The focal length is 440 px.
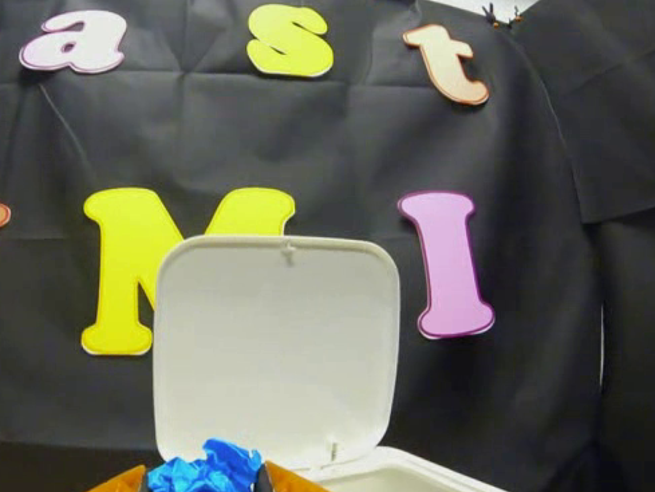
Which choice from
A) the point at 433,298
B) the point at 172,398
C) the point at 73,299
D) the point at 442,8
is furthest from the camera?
the point at 442,8

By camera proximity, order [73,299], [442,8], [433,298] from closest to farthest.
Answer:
[73,299] < [433,298] < [442,8]

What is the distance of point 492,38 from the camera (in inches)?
37.88

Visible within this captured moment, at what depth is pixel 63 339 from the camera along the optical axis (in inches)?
22.17

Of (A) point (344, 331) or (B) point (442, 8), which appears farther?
(B) point (442, 8)

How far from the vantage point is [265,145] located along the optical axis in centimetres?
80.9

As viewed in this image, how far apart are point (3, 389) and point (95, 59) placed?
0.748m

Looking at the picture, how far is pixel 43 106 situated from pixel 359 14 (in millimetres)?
797

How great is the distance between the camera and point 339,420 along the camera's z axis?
319mm

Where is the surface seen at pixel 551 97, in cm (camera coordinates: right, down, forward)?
(57.3, -41.1, 89.4)

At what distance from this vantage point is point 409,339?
2.340 ft

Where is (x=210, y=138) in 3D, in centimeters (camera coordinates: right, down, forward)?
(-21.0, -23.4, 76.8)

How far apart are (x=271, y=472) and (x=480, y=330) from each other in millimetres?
688

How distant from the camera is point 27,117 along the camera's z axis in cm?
63.6

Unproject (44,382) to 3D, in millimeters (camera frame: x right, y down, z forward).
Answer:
(-428, 241, 524)

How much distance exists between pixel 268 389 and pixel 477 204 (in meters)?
0.647

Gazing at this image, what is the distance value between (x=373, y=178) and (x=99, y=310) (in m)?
0.573

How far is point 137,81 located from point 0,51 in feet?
1.107

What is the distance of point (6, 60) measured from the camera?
0.635m

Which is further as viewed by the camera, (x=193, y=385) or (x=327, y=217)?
(x=327, y=217)

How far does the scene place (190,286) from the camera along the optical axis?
0.949ft

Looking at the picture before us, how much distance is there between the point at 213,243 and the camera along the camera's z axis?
0.298m

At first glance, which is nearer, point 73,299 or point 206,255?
point 206,255
